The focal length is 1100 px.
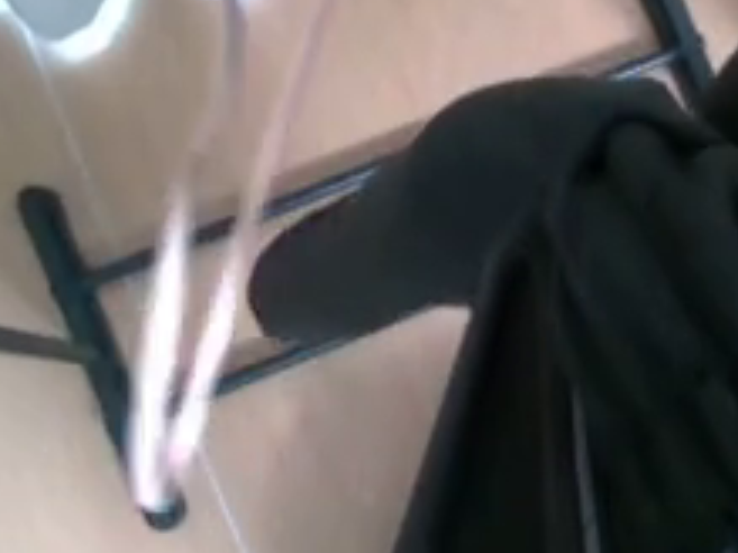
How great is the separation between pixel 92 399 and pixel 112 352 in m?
0.06

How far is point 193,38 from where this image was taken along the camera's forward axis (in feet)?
4.34

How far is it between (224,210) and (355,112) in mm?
187

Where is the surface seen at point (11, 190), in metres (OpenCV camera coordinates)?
(-0.394, -0.097, 1.309)

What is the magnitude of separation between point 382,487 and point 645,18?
2.077ft

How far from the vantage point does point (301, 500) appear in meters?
1.26

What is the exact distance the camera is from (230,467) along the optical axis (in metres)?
1.27

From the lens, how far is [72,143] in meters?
1.31

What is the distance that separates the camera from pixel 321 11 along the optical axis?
1323mm

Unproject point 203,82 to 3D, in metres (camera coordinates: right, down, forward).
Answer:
(-0.185, -0.223, 1.318)

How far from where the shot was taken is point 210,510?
1.26 metres

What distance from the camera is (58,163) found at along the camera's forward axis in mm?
1311

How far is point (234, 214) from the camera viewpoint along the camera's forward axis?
129.6 cm

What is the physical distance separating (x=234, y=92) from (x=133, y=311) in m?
0.27

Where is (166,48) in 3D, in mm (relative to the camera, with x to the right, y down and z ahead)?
(-227, -262, 1323)

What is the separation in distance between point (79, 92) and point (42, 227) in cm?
16.2

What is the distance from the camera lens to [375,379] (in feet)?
4.17
